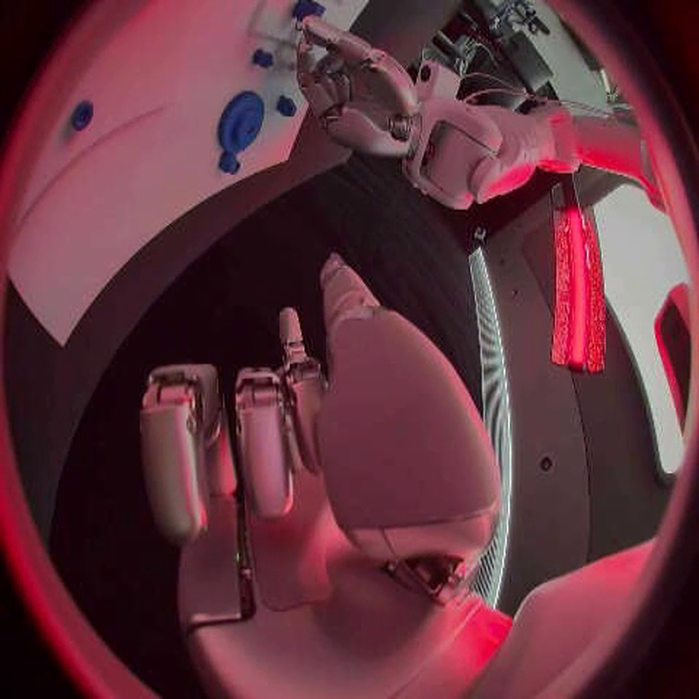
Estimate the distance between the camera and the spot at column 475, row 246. roughly 221.0 cm
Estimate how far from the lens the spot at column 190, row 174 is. roughly 13.7 cm
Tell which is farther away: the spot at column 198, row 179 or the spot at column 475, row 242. the spot at column 475, row 242
